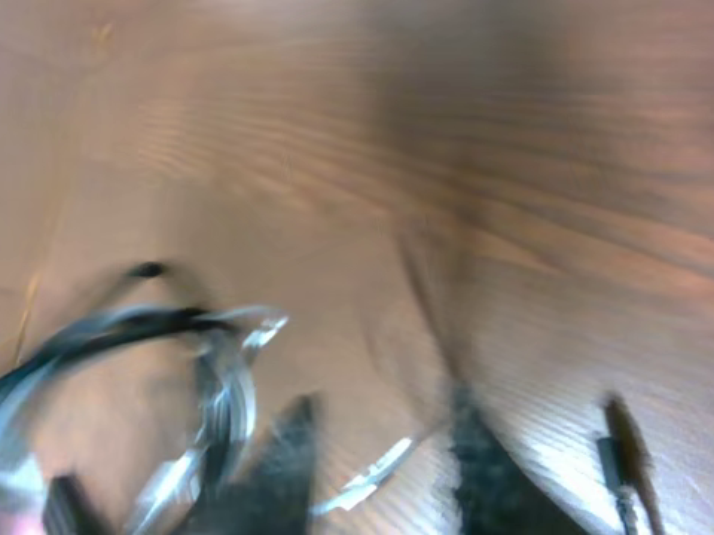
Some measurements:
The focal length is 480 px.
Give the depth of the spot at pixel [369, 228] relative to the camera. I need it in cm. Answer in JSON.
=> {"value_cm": 32.0}
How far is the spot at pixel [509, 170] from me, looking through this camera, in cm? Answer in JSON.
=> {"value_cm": 25.6}
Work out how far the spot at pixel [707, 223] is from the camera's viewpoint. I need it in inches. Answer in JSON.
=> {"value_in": 7.5}
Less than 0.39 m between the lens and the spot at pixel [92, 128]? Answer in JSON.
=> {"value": false}
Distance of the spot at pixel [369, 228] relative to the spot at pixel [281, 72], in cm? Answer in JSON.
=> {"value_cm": 19.2}
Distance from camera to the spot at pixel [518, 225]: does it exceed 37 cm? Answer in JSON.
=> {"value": false}
